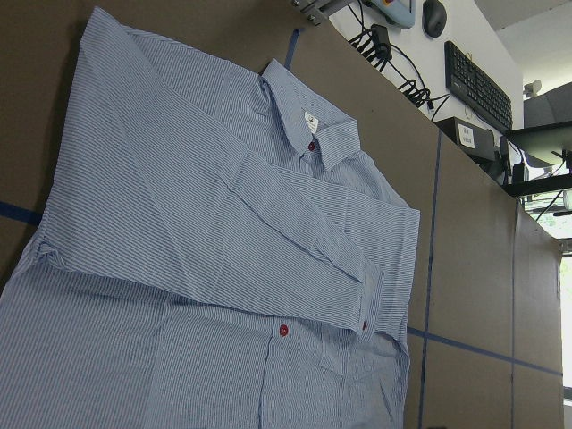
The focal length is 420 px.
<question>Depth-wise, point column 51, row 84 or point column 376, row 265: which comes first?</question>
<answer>Point column 51, row 84.</answer>
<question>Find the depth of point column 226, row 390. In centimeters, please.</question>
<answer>~42.3 centimetres.</answer>
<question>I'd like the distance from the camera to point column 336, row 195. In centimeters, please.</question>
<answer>~57.4 centimetres.</answer>
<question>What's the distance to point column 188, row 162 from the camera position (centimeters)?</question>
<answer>~42.1 centimetres.</answer>
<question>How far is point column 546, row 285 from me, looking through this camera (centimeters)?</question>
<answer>~120.3 centimetres.</answer>
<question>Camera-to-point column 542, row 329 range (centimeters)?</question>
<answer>~113.2 centimetres.</answer>
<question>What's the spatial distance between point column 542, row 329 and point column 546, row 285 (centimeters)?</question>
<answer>~14.1 centimetres.</answer>
